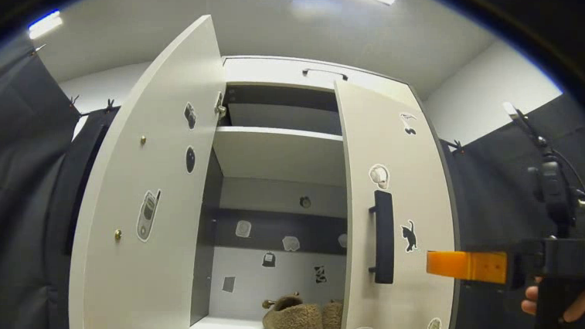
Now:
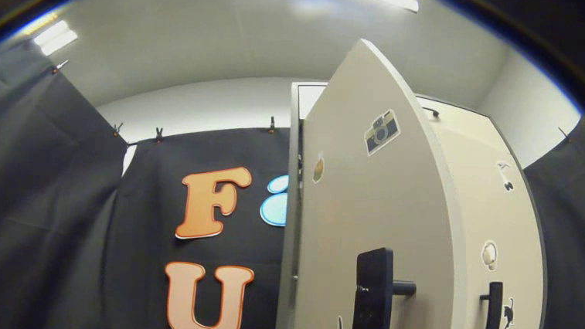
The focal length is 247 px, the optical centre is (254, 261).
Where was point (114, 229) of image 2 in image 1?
[58, 189]
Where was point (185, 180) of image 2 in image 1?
hidden
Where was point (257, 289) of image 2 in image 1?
hidden
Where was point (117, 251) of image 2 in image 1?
[60, 208]
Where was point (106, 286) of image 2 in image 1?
[47, 240]
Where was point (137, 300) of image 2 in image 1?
hidden
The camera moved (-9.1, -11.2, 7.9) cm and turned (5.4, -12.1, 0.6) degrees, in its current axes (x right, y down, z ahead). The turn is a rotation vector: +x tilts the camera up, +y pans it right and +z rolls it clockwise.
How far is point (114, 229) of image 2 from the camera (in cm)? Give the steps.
Match in image 1: (58, 189)
Lens distortion: too large to triangulate
Depth by eye ≈ 84.9 cm
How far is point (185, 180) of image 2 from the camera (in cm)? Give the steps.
Match in image 1: hidden, so can't triangulate
Depth by eye ≈ 97.1 cm
